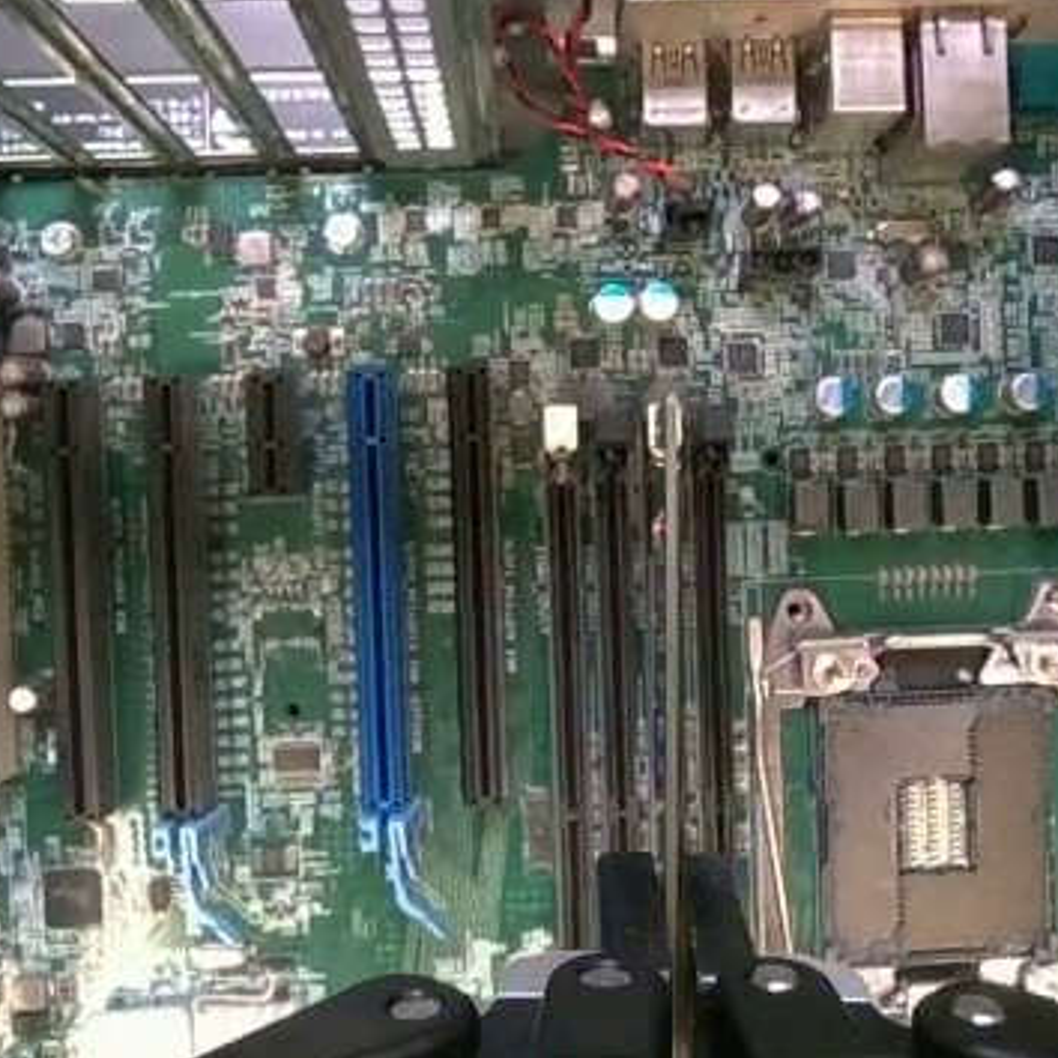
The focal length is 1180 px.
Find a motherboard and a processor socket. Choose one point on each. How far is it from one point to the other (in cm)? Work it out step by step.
Motherboard: pixel (279, 670), depth ≈ 24.6 cm
Processor socket: pixel (936, 817), depth ≈ 25.0 cm
Offset in the image plane ≈ 14.3 cm
Depth offset = 25.0 − 24.6 = 0.4 cm
Straight-line distance = √(offset in the image plane² + depth offset²) = √(14.3² + 0.4²) = 14.3 cm
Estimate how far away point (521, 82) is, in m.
0.233
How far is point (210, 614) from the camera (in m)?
0.246
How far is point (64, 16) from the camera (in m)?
0.173
